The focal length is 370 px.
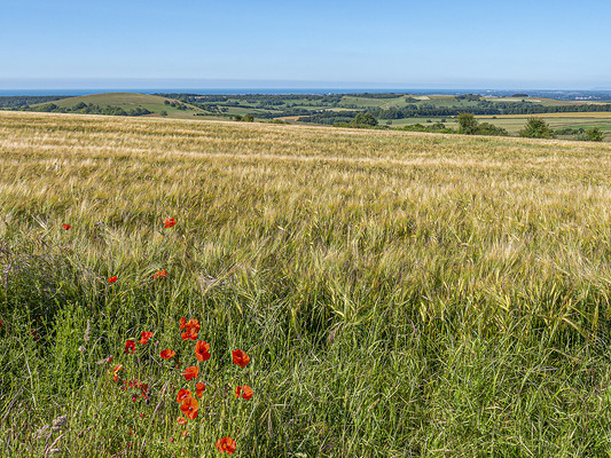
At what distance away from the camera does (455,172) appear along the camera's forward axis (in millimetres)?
8874

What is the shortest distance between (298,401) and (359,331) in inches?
18.5

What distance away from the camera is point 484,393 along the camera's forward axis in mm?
1367

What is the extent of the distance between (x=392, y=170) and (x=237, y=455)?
8.41 meters

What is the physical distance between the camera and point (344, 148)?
57.3 ft

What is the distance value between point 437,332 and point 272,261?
101 centimetres

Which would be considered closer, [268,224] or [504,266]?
[504,266]

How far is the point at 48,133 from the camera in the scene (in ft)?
54.7

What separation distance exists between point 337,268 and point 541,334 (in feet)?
3.31

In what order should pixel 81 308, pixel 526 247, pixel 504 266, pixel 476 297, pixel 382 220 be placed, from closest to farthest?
pixel 81 308 → pixel 476 297 → pixel 504 266 → pixel 526 247 → pixel 382 220

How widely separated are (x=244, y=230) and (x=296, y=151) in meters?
11.6

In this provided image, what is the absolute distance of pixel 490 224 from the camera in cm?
340

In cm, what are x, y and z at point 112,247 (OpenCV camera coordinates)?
(-112, 11, 219)

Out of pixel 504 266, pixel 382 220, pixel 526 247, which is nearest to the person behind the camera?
pixel 504 266

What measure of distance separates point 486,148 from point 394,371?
79.3 ft

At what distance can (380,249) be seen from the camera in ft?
8.99

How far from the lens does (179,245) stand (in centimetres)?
243

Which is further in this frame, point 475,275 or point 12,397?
point 475,275

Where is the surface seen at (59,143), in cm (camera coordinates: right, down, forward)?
(-768, -266, 1171)

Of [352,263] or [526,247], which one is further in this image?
[526,247]

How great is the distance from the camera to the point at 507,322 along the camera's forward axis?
5.70 feet

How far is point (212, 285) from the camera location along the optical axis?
1751mm

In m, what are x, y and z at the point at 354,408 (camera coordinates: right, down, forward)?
(0.17, 0.63, 1.31)
